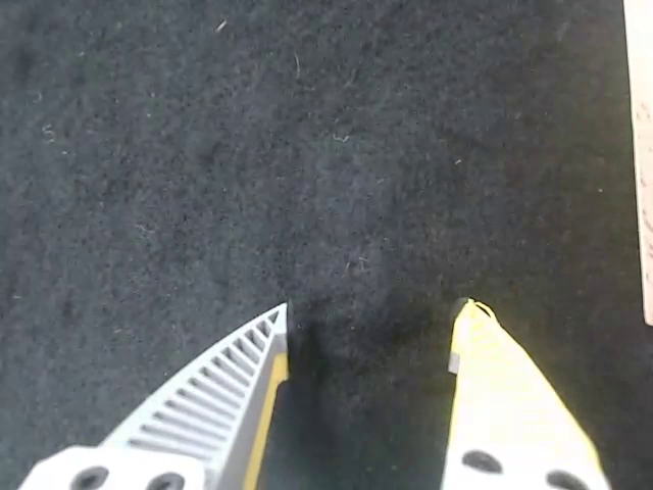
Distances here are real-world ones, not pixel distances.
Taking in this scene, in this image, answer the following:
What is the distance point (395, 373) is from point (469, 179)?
0.057m

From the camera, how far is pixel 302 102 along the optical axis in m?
0.140

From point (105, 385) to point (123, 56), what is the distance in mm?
99

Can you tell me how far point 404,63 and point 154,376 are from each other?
0.117 meters

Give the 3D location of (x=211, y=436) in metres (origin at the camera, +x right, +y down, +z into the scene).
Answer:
(-0.018, 0.035, 0.082)

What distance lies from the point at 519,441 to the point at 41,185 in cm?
14.2

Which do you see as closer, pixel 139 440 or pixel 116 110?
pixel 139 440

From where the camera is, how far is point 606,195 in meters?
0.133

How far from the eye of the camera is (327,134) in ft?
0.449

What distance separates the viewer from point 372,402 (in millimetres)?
127

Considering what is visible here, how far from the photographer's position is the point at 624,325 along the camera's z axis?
128mm

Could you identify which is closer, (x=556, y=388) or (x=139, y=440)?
(x=139, y=440)

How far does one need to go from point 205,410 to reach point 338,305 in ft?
0.163

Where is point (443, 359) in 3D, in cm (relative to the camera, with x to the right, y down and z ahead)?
(3.5, 3.3, 12.6)

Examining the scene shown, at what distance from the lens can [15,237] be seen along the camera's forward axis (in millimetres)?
140

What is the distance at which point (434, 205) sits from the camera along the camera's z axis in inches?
5.10

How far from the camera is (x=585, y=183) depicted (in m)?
0.134

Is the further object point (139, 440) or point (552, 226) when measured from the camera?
point (552, 226)

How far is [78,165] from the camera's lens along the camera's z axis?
0.141 metres

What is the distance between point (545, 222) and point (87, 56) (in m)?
0.145

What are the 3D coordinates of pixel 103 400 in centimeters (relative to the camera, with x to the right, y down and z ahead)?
(-6.1, 4.6, 13.4)
